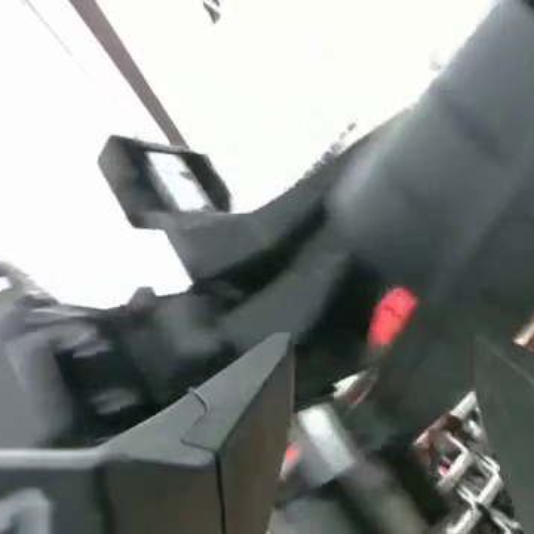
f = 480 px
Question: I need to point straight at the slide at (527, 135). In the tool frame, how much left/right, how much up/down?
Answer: right: 31 millimeters / up: 46 millimeters

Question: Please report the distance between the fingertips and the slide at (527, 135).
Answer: 57 millimeters

